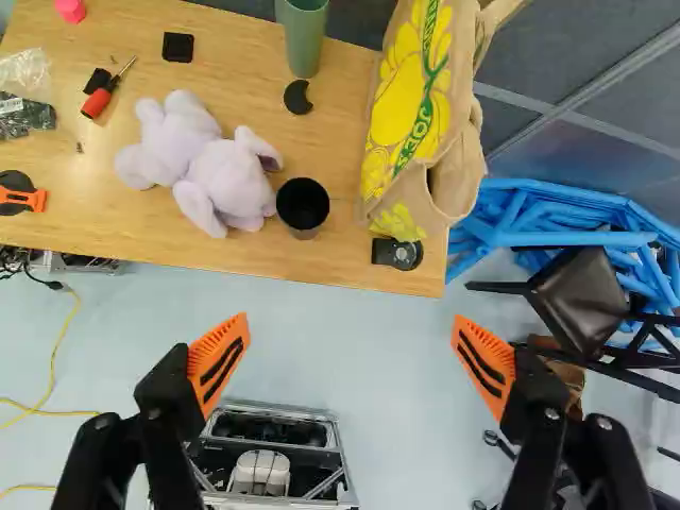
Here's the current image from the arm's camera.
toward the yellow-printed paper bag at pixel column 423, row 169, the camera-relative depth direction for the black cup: closer
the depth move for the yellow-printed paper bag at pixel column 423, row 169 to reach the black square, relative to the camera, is farther
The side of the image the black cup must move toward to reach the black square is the left.
